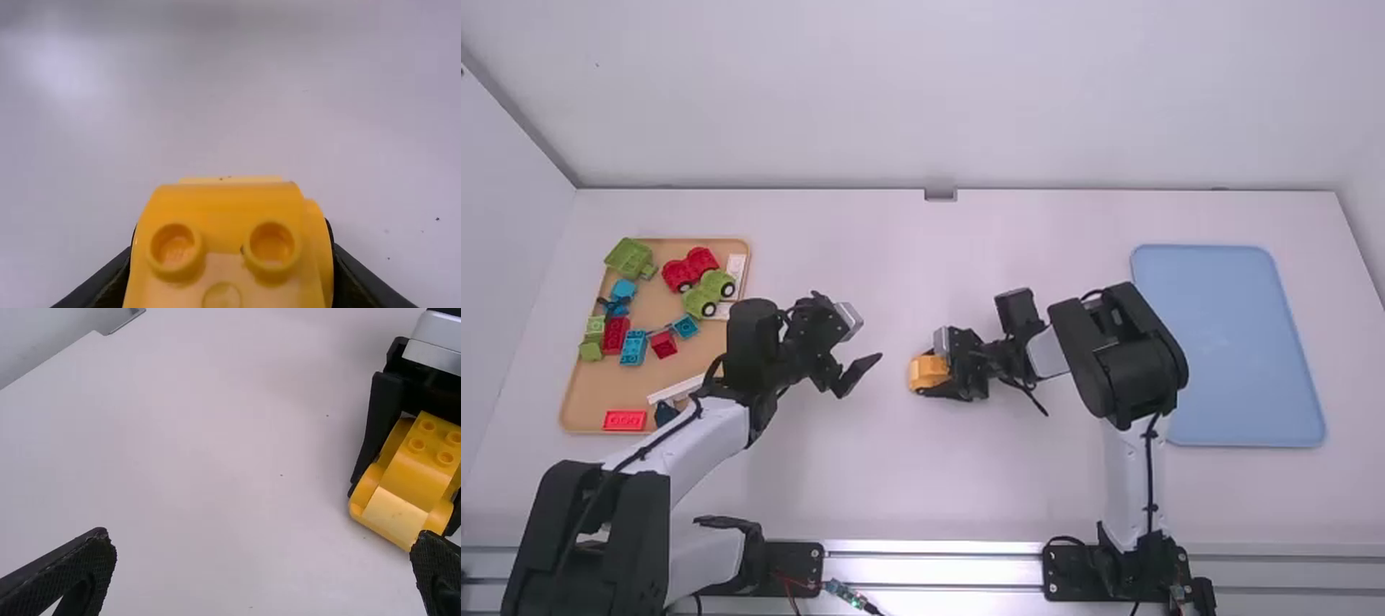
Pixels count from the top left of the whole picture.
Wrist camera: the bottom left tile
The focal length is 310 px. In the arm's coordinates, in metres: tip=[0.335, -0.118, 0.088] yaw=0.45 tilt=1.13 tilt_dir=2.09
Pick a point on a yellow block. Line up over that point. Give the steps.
Yellow block: pixel (419, 468)
Where the gripper would land: (294, 611)
Offset right in the image ≈ 0.082 m
Offset up in the image ≈ 0.064 m
Image right, in the arm's axes = (cos(yaw), sin(yaw)) = (cos(0.45), sin(0.45)) = (0.900, 0.435)
Image up, in the arm's axes = (-sin(yaw), cos(yaw)) = (-0.435, 0.900)
Move = offset right × image right + offset up × image up = 0.082 × (0.900, 0.435) + 0.064 × (-0.435, 0.900) = (0.046, 0.093) m
New position = tip + move = (0.335, -0.118) + (0.046, 0.093) = (0.381, -0.025) m
Distance to move = √(0.046² + 0.093²) = 0.104 m
Already lined up (within 0.02 m)? 0.104 ≥ 0.02, so no
